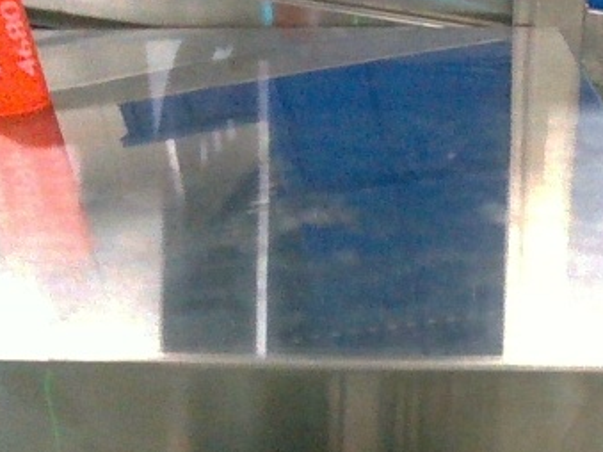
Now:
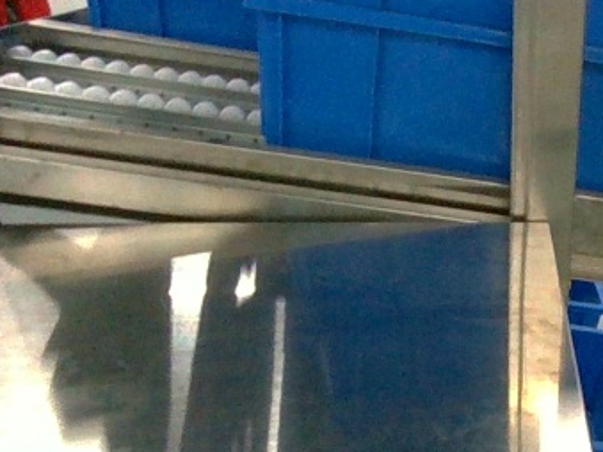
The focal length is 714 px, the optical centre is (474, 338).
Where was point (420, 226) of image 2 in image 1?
[410, 30]
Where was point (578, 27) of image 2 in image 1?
out of view
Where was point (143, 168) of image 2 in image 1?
out of view
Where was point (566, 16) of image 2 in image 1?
out of view
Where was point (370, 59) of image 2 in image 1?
out of view
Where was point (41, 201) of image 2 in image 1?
out of view
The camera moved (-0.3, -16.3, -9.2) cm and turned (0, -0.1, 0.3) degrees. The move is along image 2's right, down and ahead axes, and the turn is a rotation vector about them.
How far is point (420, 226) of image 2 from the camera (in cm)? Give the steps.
Same point in image 1: (410, 30)
Lens distortion: small
Without the rotation = (410, 30) rotated by (0, 0.1, -0.3) degrees = (410, 30)
Parallax in y = 30 - 226 = -196 px
Pixels from centre = 30 - 338 = -308 px
Depth = (focal length * move down - pixels from centre * move ahead) / parallax = (714 * (-16.3) - (-308) * (-9.2)) / (-196) = (-11638.2 - 2833.6) / (-196) = -14471.8 / (-196) = 73.8 cm
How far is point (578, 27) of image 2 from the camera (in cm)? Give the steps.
Same point in image 1: out of view, so can't triangulate
Estimated depth ~ 63.7 cm
